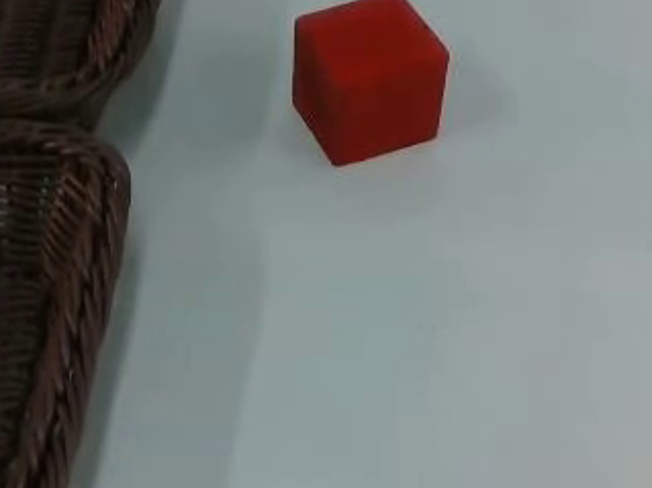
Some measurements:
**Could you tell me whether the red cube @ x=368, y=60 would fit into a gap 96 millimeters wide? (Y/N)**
Y

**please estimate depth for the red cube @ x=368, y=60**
It's roughly 51.3 centimeters from the lens.

